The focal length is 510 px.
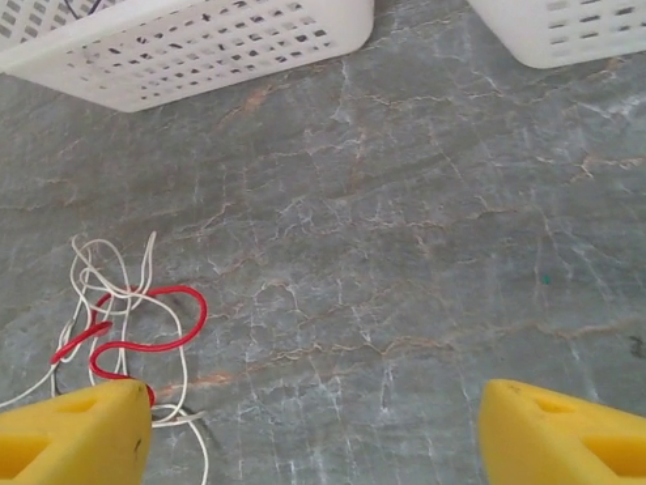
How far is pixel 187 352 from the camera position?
0.271m

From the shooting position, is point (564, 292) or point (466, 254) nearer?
point (564, 292)

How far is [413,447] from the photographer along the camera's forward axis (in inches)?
8.16

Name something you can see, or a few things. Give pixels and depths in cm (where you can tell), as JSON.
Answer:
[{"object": "red cable", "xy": [158, 347]}, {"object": "white basket", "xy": [216, 33], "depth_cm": 25.2}]

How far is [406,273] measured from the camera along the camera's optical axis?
0.233m

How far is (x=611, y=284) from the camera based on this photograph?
196mm

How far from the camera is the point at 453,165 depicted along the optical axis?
241 mm

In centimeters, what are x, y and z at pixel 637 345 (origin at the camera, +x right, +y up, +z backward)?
(11.3, -3.7, -18.6)

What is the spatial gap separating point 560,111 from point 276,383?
0.179 meters

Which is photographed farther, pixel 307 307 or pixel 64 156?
pixel 64 156

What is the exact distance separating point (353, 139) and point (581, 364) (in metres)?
0.150

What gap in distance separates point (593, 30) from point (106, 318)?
288 mm

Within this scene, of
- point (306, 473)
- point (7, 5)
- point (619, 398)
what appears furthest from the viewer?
point (7, 5)

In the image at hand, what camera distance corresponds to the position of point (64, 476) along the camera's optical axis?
0.066 meters

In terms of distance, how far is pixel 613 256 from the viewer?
0.199m

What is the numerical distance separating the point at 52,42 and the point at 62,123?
0.611 feet

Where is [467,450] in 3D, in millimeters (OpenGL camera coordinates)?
(55, -79, -199)

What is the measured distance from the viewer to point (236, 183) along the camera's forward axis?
29.8cm
